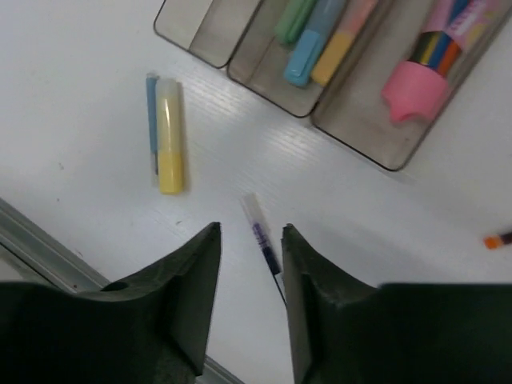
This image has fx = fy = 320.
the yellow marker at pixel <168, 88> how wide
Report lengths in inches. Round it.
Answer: approx. 1 inch
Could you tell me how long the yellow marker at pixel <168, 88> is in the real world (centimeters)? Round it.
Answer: approx. 12 centimeters
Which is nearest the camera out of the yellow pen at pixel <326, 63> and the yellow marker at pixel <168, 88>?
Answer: the yellow pen
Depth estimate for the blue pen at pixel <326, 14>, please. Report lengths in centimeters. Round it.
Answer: approx. 27 centimeters
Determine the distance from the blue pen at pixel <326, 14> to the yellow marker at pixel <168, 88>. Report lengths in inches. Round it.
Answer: approx. 7 inches
